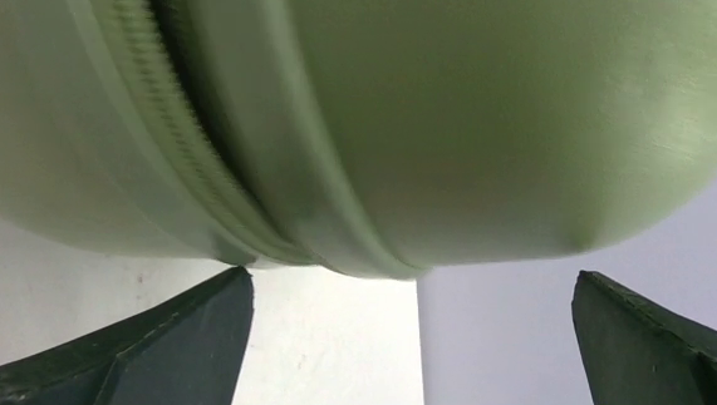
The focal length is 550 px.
Camera distance of the point at x=526, y=44? Roughly is fine.
Answer:
8 centimeters
Camera distance of the point at x=517, y=45? Roughly is fine.
Answer:
8 centimeters
Camera distance of the point at x=428, y=386? Roughly is fine.
Answer:
66 centimeters
